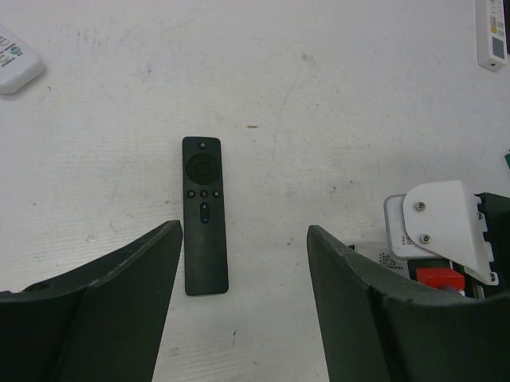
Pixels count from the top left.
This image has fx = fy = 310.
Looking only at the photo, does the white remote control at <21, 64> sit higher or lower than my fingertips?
Higher

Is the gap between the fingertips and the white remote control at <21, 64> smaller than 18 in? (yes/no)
Yes

